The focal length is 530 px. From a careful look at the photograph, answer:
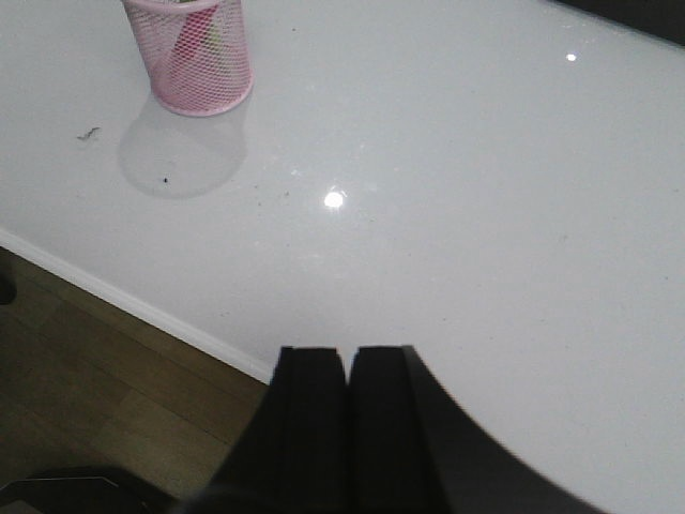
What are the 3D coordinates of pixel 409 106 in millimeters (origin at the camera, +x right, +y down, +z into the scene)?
(58, -113, 434)

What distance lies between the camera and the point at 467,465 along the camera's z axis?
0.074 metres

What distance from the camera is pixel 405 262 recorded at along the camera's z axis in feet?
1.191

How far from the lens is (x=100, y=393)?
963mm

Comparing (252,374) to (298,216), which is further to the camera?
(298,216)

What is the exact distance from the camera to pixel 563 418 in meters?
0.315

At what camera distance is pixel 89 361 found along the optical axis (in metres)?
0.969

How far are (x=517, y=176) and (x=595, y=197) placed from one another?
58 mm

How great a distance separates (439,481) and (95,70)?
1.514ft

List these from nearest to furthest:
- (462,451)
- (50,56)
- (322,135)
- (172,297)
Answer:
1. (462,451)
2. (172,297)
3. (322,135)
4. (50,56)

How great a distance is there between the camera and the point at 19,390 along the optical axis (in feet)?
3.153

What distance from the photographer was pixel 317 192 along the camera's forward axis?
15.30 inches

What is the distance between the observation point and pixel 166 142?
15.96 inches

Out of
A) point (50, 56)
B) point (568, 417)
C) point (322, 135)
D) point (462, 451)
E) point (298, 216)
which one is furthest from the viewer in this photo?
point (50, 56)

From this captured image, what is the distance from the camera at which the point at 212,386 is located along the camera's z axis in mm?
969

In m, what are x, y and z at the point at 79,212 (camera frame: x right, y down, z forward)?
(-0.182, -0.022, 0.372)

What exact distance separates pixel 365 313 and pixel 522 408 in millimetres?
110

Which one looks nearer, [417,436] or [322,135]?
[417,436]

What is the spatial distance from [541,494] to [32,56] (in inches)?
19.96

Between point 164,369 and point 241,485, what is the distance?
3.147 feet

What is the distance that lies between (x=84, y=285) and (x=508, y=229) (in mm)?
292

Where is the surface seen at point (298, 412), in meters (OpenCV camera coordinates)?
(-0.007, 0.028, 0.089)

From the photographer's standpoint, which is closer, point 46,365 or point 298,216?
point 298,216
